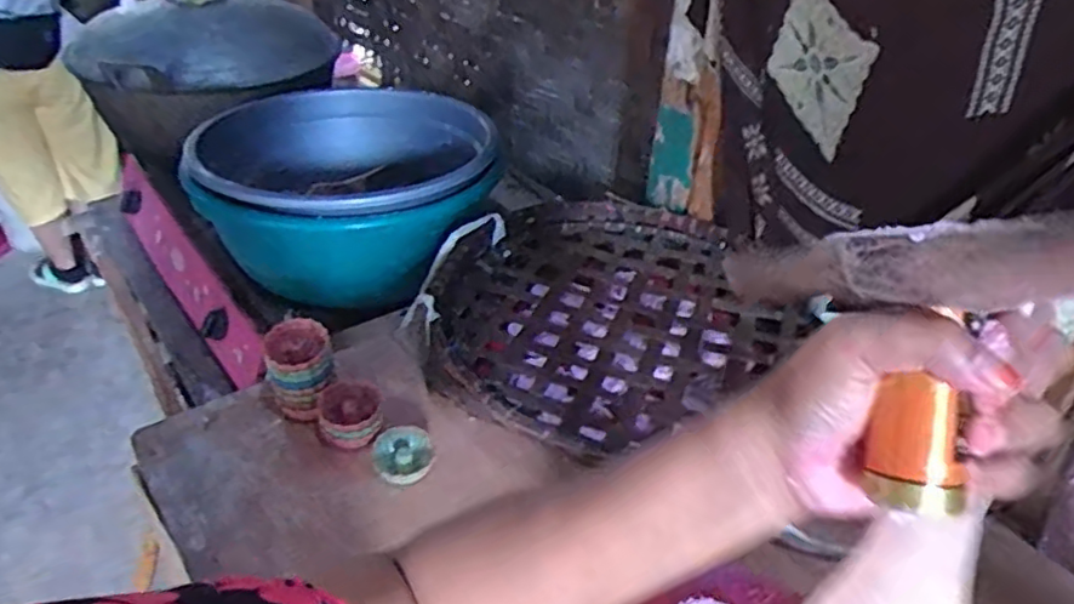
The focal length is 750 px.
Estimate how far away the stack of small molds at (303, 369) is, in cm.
75.4
